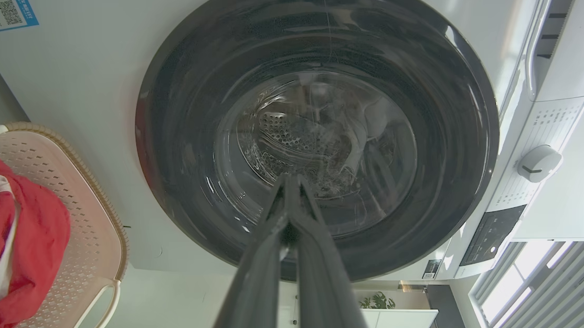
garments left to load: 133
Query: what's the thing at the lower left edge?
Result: It's a pinkish laundry basket with red fabric in it.
Query: How far is the basket at (87, 209) from me, looking through this camera? Use millimeters.
Result: Around 399 millimeters
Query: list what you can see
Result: washing machine, laundry basket, red cloth, gripper, window, plant
Query: Is the surface at (187, 121) or is the surface at (127, 310) the farther one from the camera?
Result: The surface at (127, 310)
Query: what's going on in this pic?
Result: A gripper is in front of a front-loading washing machine with its dark round door shut, with a basket holding red fabric off to the left.
Query: The surface at (435, 16) — depth? Use millimeters.
Result: Around 250 millimeters
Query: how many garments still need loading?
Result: There are 133 garments left to load.
Query: What is the distance between the camera and the surface at (406, 56)? Use millimeters.
Result: Around 267 millimeters
